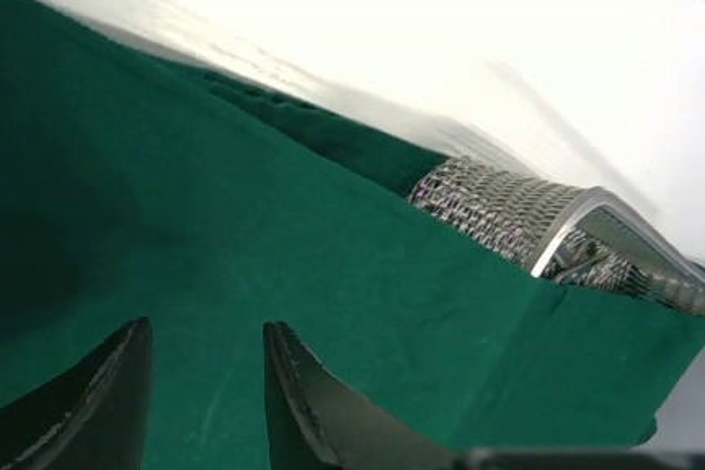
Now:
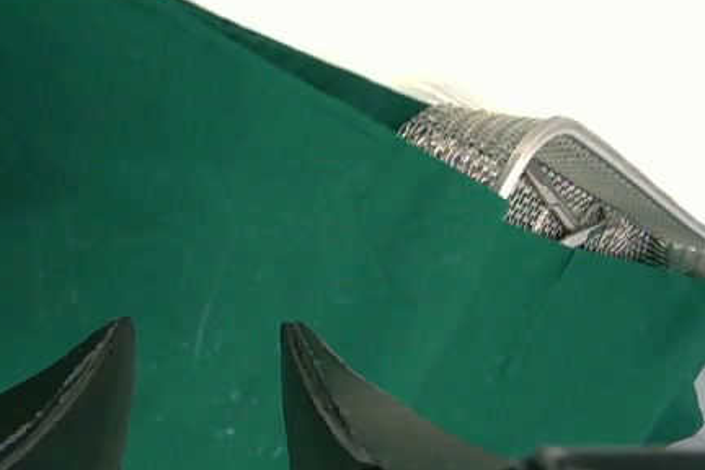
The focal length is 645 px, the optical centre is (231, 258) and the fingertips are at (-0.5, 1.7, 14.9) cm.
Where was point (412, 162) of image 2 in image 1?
[445, 244]
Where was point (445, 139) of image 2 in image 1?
[468, 203]
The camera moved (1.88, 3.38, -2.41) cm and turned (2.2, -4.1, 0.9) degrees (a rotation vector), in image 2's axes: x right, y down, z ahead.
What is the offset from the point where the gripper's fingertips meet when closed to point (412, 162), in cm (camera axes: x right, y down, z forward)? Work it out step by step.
Match in image 1: (445, 244)
Lens distortion: small
Corrected for the turn = (445, 244) rotated by (-2.2, 4.1, -0.9) degrees = (497, 265)
Shift in y = 265 − 162 = 103 px
Pixels from centre = 265 − 258 = 7 px
Depth = (focal length × move down − pixels from centre × move ahead) ÷ shift = (645 × 3.38 − 7 × (-2.41)) ÷ 103 = (2180.1 − (-16.87)) ÷ 103 = 2196.97 ÷ 103 = 21.3 cm
Right of the camera = (x − centre x) × depth ÷ focal length = (412 − 231) × 21.3 ÷ 645 = 6.0 cm
Down from the camera = (y − centre y) × depth ÷ focal length = (162 − 258) × 21.3 ÷ 645 = -3.2 cm
Offset = (right, down, depth) − fingertips = (6.0, -3.2, 21.3) − (-0.5, 1.7, 14.9) = (6.5, -4.9, 6.4) cm
Would closing now pinch that exact spot? no
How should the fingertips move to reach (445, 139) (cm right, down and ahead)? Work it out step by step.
Match in image 1: (468, 203)
Lens distortion: small
Corrected for the turn = (468, 203) rotated by (-2.2, 4.1, -0.9) degrees = (520, 222)
Shift in y = 222 − 139 = 83 px
Pixels from centre = 222 − 258 = -36 px
Depth = (focal length × move down − pixels from centre × move ahead) ÷ shift = (645 × 3.38 − (-36) × (-2.41)) ÷ 83 = (2180.1 − 86.76) ÷ 83 = 2093.34 ÷ 83 = 25.2 cm
Right of the camera = (x − centre x) × depth ÷ focal length = (445 − 231) × 25.2 ÷ 645 = 8.4 cm
Down from the camera = (y − centre y) × depth ÷ focal length = (139 − 258) × 25.2 ÷ 645 = -4.6 cm
Offset = (right, down, depth) − fingertips = (8.4, -4.6, 25.2) − (-0.5, 1.7, 14.9) = (8.9, -6.3, 10.3) cm
Would closing now pinch that exact spot? no
